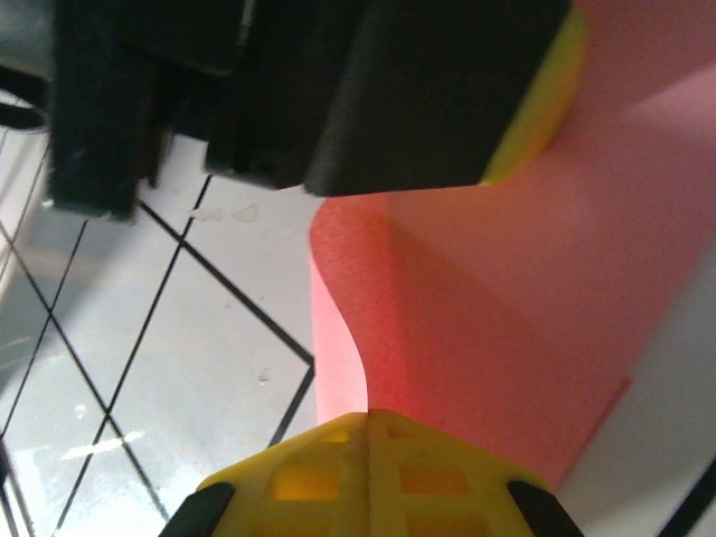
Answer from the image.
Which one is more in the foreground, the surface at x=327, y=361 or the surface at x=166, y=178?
surface at x=327, y=361

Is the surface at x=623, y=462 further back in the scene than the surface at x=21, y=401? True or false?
False.

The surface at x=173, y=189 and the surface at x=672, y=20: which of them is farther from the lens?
surface at x=173, y=189

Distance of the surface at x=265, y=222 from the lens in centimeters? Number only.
17.7

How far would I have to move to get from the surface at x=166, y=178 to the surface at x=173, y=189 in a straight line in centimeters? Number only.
1.1

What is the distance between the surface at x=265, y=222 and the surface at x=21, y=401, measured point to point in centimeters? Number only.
24.1

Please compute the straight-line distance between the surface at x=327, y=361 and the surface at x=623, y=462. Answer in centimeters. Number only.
8.7

